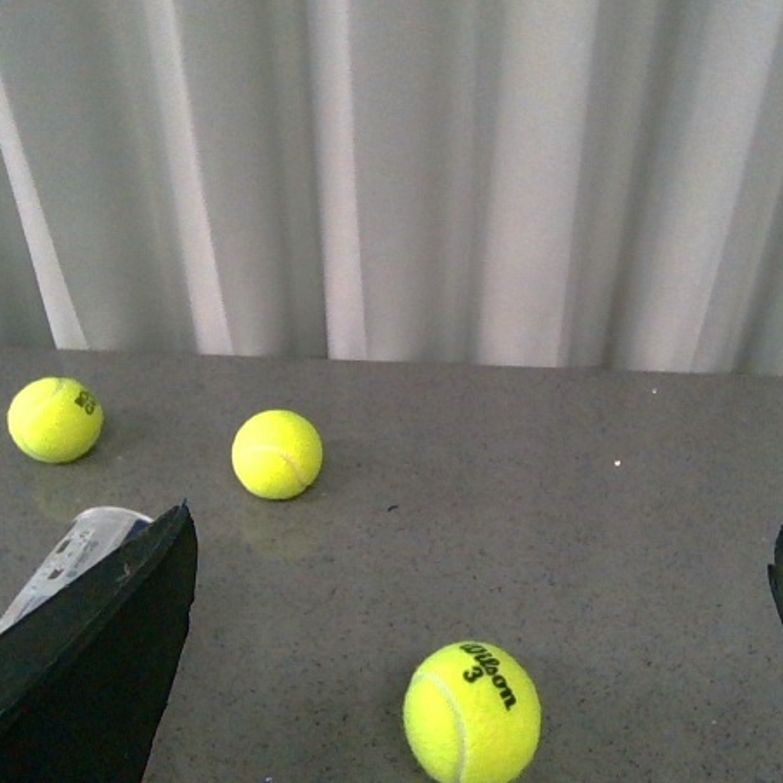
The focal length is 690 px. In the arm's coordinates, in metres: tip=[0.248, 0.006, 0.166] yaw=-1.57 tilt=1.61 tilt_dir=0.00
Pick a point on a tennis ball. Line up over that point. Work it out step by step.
Tennis ball: pixel (473, 711)
Spot straight below the gripper: below the image
Gap right in the image ≈ 0.014 m
Gap up in the image ≈ 0.130 m
Image right, in the arm's axes = (cos(yaw), sin(yaw)) = (cos(-1.57), sin(-1.57)) = (0.001, -1.000)
Image up, in the arm's axes = (-sin(yaw), cos(yaw)) = (1.000, 0.001)
Move = gap right × image right + gap up × image up = 0.014 × (0.001, -1.000) + 0.130 × (1.000, 0.001) = (0.130, -0.014) m
New position = tip + move = (0.248, 0.006) + (0.130, -0.014) = (0.378, -0.008) m
Distance to move = √(0.130² + (-0.014)²) = 0.131 m
Lined up before the move (within 0.02 m)? 0.131 ≥ 0.02, so no
